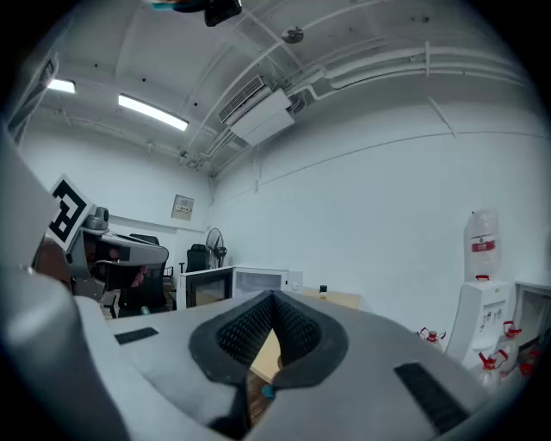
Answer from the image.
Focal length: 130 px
Say which is nearer to the lens: pixel (180, 148) or the microwave at (232, 283). If it isn't there, say "NOT_FOUND". -> It's the microwave at (232, 283).
Nearer to camera: pixel (305, 195), or pixel (383, 217)? -> The closer one is pixel (383, 217).
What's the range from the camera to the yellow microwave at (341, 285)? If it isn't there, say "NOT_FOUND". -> NOT_FOUND
Pixel (219, 139) nearer to the lens than pixel (201, 121)? (Y/N) -> N
